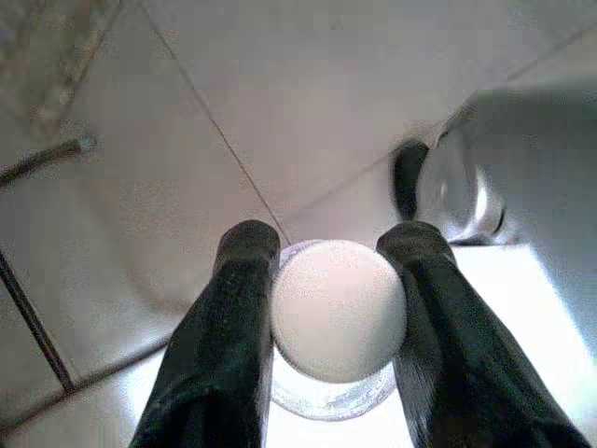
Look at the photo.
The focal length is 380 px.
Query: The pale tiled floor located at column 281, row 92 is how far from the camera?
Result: 59.6 cm
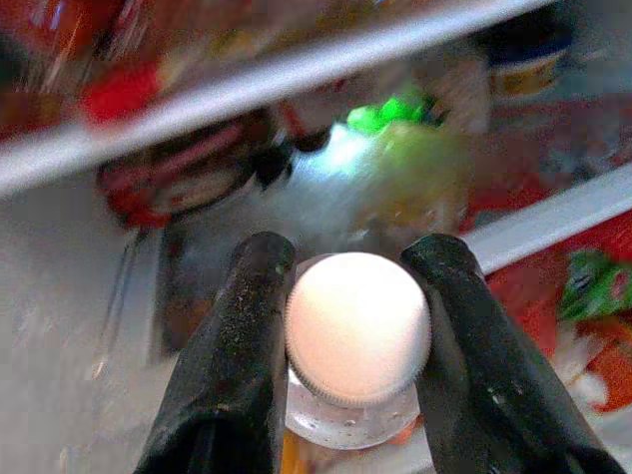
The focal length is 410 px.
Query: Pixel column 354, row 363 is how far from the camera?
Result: 7.4 cm
